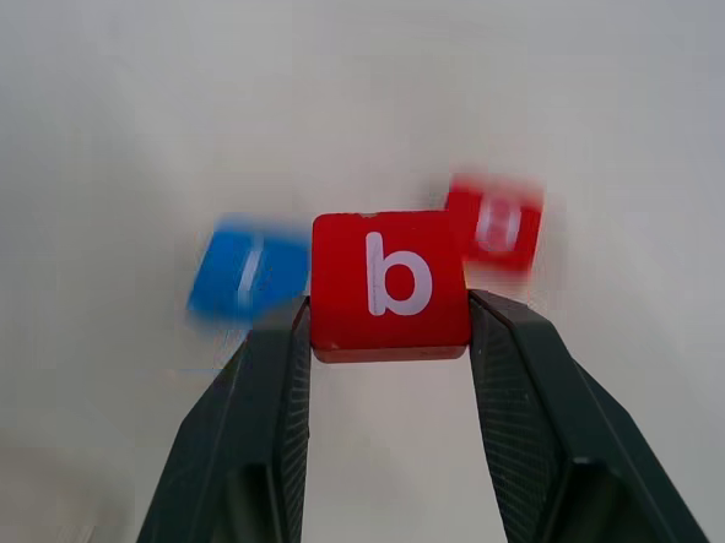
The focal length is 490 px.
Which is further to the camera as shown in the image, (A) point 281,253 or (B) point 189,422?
(A) point 281,253

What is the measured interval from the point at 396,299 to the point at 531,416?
40 millimetres

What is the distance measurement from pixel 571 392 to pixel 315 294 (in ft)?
0.18

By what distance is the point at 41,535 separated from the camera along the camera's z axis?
126mm

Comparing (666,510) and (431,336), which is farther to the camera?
(431,336)

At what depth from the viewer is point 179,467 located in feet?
0.20

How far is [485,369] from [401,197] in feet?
0.30

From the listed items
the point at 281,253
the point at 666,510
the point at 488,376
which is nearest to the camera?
the point at 666,510

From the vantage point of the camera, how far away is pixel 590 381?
68 millimetres

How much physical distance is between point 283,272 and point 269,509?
0.09 metres

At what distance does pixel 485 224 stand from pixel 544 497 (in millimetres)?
108

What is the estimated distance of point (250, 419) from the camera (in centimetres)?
6.3

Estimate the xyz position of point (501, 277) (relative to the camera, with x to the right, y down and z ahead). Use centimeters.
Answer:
(4.5, 0.2, 15.5)

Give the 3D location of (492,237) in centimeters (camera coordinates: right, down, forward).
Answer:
(4.2, -1.1, 15.7)

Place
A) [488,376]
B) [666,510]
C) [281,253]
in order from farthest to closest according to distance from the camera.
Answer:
[281,253]
[488,376]
[666,510]

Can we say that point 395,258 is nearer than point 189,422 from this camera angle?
No

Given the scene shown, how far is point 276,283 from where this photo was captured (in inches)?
5.80

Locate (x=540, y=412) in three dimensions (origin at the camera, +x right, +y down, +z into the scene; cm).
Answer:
(2.3, 1.8, 6.2)

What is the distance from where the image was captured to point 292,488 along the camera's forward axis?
68mm

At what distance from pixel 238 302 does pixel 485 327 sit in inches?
3.31

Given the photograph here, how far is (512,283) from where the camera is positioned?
155 millimetres

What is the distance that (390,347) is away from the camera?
0.09 metres

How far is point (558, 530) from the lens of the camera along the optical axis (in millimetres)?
62
